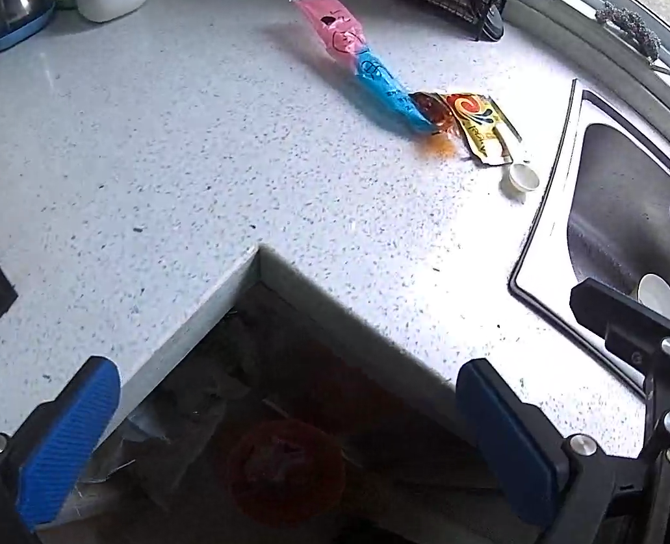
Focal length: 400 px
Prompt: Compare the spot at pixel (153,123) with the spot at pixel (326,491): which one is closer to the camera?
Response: spot at pixel (153,123)

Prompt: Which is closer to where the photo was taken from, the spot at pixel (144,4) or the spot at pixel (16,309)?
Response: spot at pixel (16,309)

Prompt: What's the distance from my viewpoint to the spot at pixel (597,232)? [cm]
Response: 53.8

